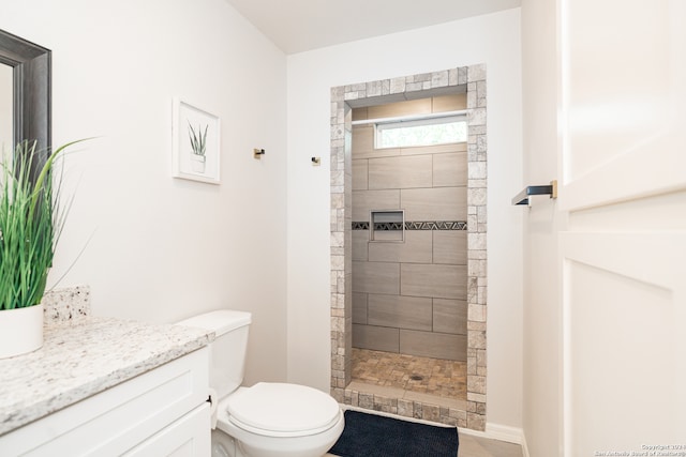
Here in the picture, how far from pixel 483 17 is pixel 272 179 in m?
1.69

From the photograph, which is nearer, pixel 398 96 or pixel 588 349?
pixel 588 349

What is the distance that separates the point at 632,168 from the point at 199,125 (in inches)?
71.8

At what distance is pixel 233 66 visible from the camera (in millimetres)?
2107

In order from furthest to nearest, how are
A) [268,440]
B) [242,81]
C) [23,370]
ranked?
[242,81], [268,440], [23,370]

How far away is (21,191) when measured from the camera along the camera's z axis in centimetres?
99

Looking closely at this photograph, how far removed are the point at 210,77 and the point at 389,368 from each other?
2574 mm

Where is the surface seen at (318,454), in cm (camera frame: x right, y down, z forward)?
(-10, 93, 145)

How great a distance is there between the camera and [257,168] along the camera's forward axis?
2322mm

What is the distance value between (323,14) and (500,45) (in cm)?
110

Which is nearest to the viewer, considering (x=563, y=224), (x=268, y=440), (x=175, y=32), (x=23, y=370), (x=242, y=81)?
(x=23, y=370)

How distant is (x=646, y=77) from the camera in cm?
43

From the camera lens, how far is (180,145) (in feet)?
5.59

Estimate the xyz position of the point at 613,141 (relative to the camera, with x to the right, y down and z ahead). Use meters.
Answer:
(0.41, -0.13, 0.54)

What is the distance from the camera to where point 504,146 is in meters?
2.14

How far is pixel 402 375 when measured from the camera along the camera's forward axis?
289 cm

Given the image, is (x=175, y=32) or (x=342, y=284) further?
(x=342, y=284)

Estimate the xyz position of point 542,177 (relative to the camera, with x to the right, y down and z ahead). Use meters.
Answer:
(0.82, -0.21, 1.45)

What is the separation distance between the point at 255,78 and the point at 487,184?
5.36 ft

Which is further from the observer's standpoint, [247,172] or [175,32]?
[247,172]

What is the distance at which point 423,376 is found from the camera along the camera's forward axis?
113 inches

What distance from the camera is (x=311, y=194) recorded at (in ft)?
8.59

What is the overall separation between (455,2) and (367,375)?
106 inches
